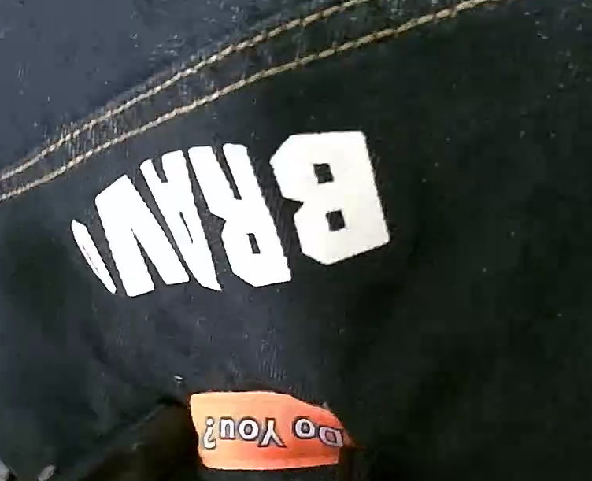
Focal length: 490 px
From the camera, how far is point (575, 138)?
about 7.8 centimetres
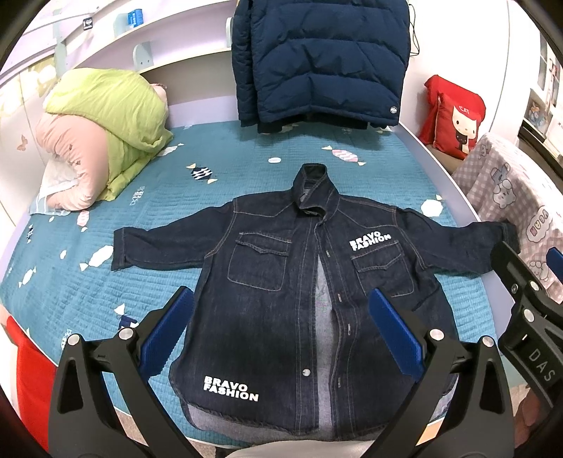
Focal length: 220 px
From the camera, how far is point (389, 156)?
about 69.4 centimetres
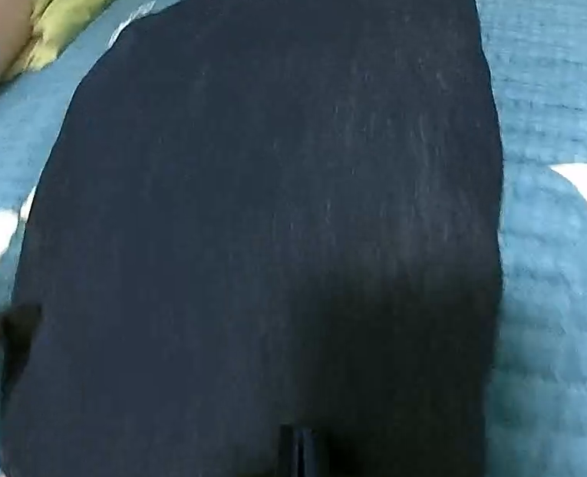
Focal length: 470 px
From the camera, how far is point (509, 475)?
about 11.3 centimetres
